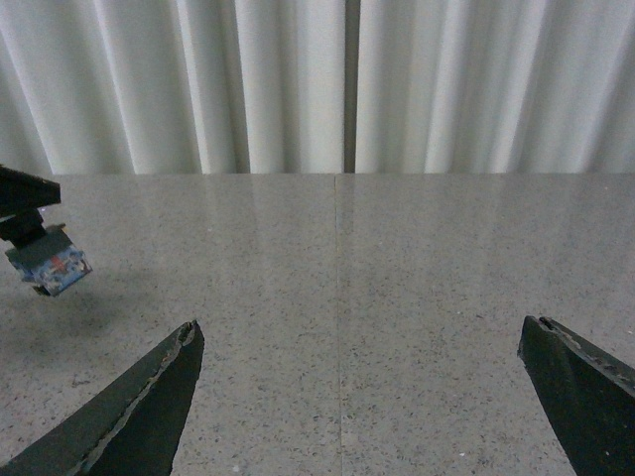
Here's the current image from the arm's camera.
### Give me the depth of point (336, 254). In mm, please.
437 mm

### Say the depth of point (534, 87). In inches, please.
24.1 in

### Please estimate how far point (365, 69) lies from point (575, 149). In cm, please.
38.5 cm

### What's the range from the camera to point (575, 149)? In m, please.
0.663 m

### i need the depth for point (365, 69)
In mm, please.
596 mm

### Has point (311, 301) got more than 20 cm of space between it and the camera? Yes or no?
Yes

